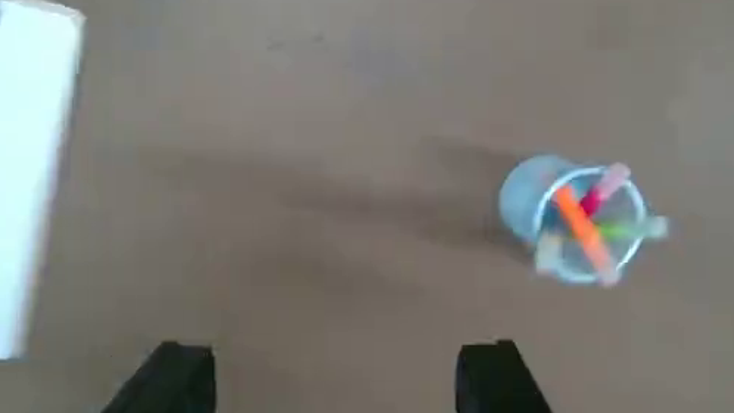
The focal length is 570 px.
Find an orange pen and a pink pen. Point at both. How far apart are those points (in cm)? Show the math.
Orange pen: pixel (582, 227), depth ≈ 43.2 cm
Pink pen: pixel (615, 176), depth ≈ 40.7 cm
Offset in the image plane ≈ 4.2 cm
Depth offset = 43.2 − 40.7 = 2.5 cm
Straight-line distance = √(offset in the image plane² + depth offset²) = √(4.2² + 2.5²) = 4.9 cm
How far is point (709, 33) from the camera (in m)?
0.518
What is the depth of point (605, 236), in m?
0.453
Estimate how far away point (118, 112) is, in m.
0.475
